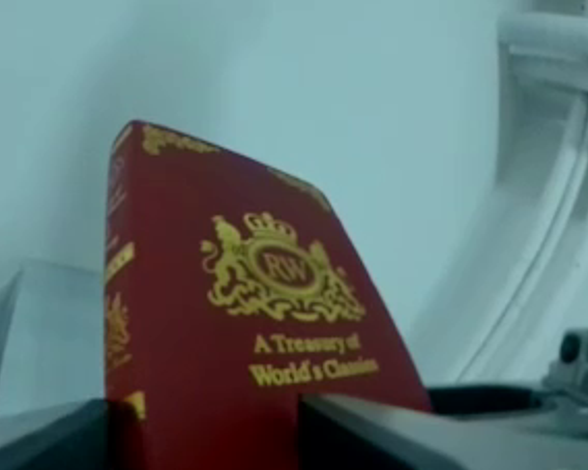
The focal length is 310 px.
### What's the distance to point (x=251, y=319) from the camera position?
around 106 millimetres

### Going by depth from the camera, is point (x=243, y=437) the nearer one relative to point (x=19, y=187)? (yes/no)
yes

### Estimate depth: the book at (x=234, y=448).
around 77 millimetres

